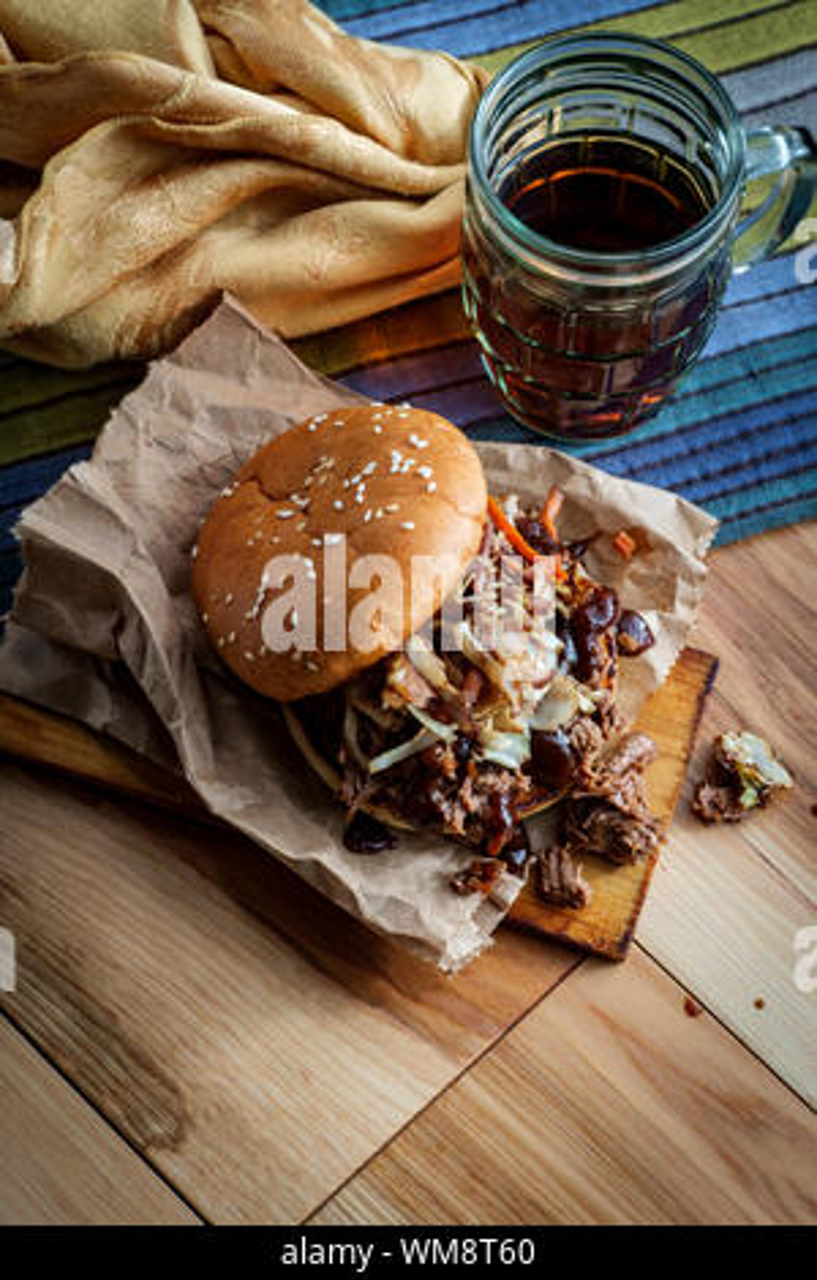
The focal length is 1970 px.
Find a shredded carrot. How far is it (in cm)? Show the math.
Pixel: (521, 540)
Opposite edges: (488, 507), (562, 576)
Apparent size = √((562 − 488)² + (576 − 507)²) = 101 px
True size ≈ 3.4 cm
Distance from the camera = focal length × true size ÷ apparent size = 1970 × 3.4 ÷ 101 = 66.3 cm
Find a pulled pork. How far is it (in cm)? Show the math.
Pixel: (486, 698)
Opposite edges: (396, 815), (584, 546)
Apparent size = √((584 − 396)² + (815 − 546)²) = 328 px
True size ≈ 10.9 cm
Distance from the camera = focal length × true size ÷ apparent size = 1970 × 10.9 ÷ 328 = 65.5 cm
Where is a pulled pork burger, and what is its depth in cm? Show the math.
Pixel: (412, 627)
Opposite edges: (260, 453), (559, 796)
Apparent size = √((559 − 260)² + (796 − 453)²) = 455 px
True size ≈ 15.1 cm
Distance from the camera = focal length × true size ÷ apparent size = 1970 × 15.1 ÷ 455 = 65.4 cm
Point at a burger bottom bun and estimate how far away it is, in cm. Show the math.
Pixel: (377, 807)
Opposite edges: (295, 744), (551, 807)
Apparent size = √((551 − 295)² + (807 − 744)²) = 264 px
True size ≈ 8.9 cm
Distance from the camera = focal length × true size ÷ apparent size = 1970 × 8.9 ÷ 264 = 66.4 cm
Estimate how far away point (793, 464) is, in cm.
73.9
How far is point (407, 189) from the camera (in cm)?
73.7
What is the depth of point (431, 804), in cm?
64.6
